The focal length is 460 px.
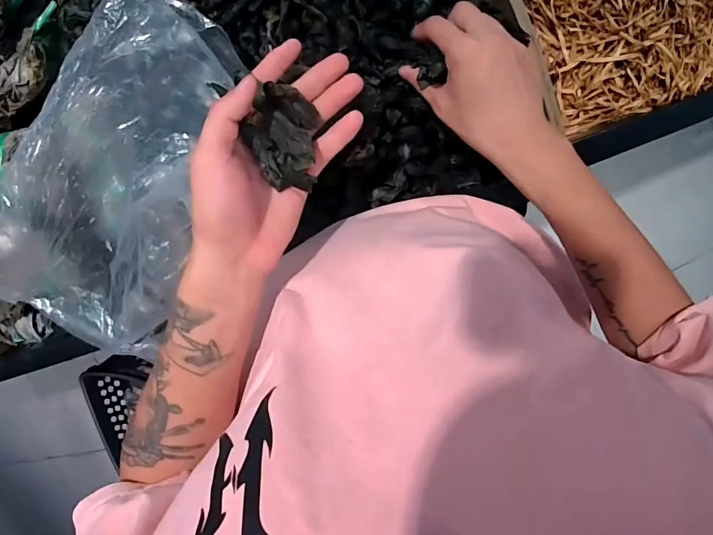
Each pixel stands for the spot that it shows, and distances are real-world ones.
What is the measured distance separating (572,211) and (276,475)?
265 millimetres

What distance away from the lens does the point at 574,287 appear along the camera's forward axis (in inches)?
16.24

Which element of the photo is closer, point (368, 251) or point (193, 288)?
point (193, 288)

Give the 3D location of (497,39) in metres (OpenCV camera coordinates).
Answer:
(0.104, -0.159, 0.286)

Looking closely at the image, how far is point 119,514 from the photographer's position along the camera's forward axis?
26.6 cm

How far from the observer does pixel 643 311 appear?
0.32 metres

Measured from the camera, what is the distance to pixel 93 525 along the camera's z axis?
0.884 ft

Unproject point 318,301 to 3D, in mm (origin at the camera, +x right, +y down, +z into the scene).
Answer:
(-26, 23, 309)

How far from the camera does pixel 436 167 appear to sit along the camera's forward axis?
0.45 m

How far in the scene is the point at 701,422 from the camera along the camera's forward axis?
0.16 meters

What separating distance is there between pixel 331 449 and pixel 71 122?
30.3 cm

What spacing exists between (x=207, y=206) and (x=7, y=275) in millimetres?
318

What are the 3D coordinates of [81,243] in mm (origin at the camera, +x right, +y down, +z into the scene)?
(-274, -23, 401)

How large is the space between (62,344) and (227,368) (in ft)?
1.14

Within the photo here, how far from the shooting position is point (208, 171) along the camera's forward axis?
0.807 feet

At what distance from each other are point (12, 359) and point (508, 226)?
66.7cm

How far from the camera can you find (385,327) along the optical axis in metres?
0.27

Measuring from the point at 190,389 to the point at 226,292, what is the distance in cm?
8.6

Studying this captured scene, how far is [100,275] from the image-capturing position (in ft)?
1.37
